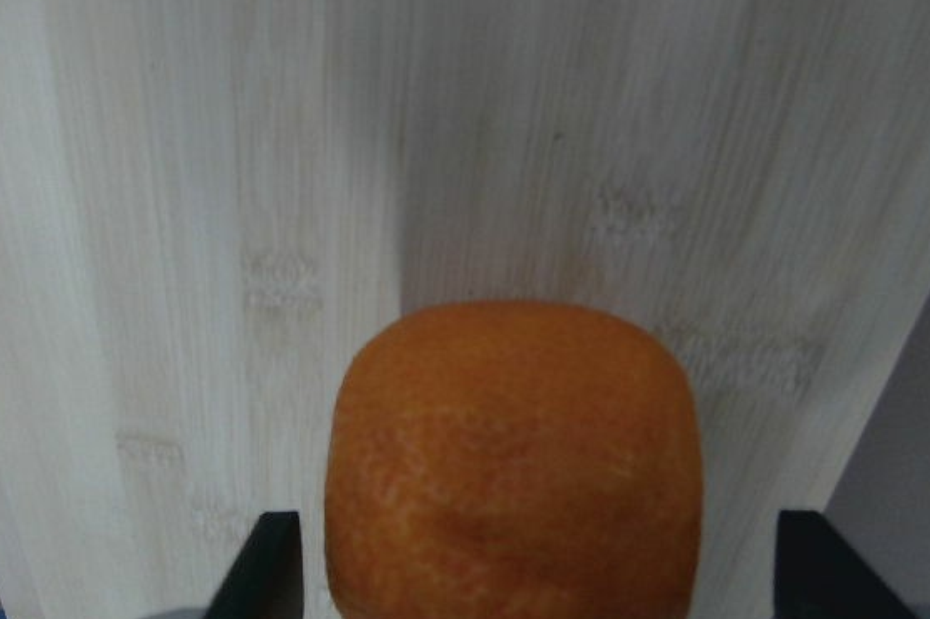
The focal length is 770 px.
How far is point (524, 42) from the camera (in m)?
0.147
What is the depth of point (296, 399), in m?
0.199
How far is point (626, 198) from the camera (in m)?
0.161
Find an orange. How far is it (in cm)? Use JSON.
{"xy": [514, 472], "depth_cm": 12.5}
